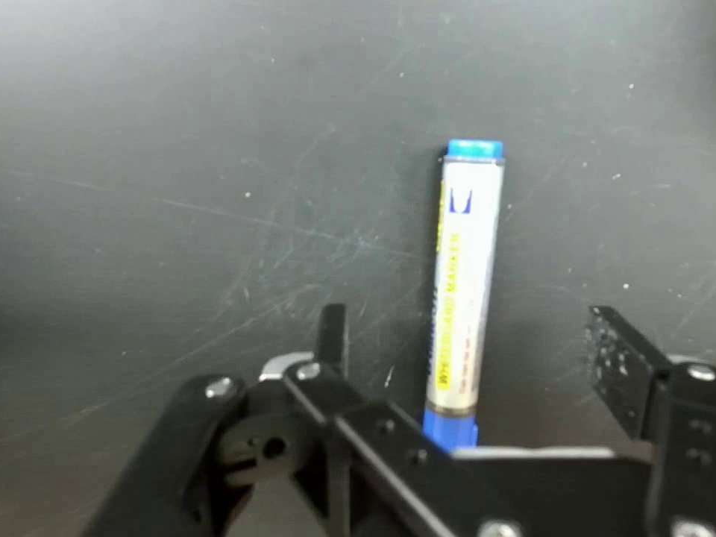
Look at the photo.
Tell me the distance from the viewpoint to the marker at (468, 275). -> Around 17.8 centimetres
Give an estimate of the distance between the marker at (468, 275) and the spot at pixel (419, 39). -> Around 7.7 centimetres
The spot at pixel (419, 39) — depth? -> Around 17.3 centimetres
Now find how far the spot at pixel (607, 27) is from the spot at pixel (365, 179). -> Around 9.1 centimetres
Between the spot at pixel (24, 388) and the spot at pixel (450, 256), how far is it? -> Around 16.0 centimetres
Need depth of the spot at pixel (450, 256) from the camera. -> Around 17.8 centimetres
